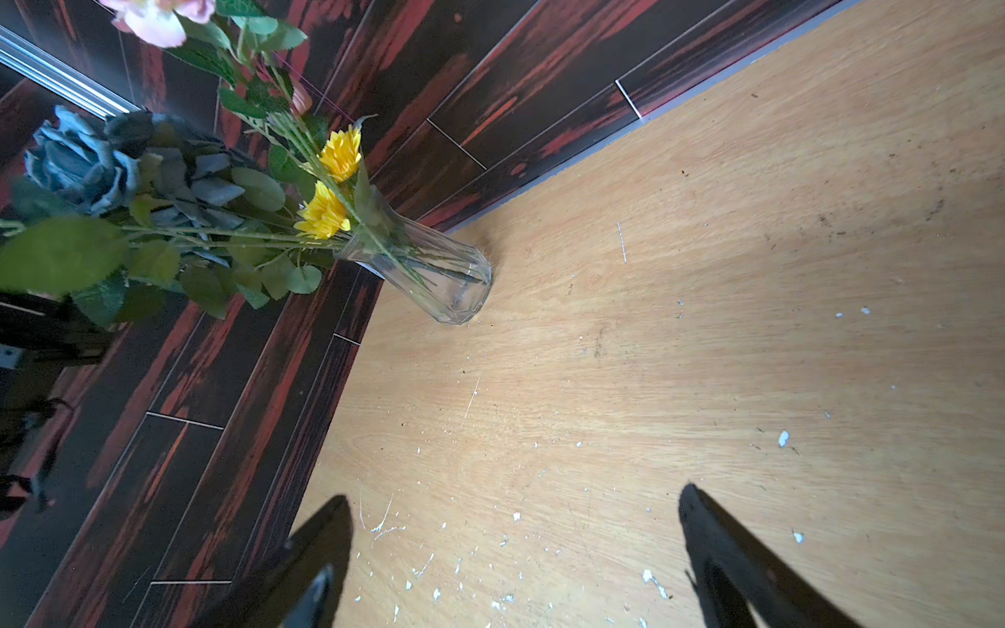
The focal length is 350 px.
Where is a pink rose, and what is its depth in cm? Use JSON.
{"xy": [165, 33], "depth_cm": 22.2}
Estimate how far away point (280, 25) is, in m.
0.240
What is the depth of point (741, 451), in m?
0.210
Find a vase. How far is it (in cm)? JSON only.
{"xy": [441, 271], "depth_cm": 44.1}
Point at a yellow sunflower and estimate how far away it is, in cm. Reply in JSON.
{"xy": [322, 214], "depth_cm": 37.0}
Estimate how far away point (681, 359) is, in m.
0.257
